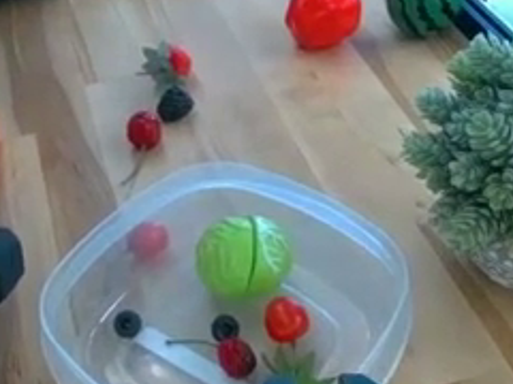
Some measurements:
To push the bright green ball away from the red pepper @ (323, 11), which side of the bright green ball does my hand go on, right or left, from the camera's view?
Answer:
Right
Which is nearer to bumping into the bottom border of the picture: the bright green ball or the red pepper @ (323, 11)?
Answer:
The bright green ball
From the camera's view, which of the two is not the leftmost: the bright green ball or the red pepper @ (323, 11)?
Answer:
The red pepper
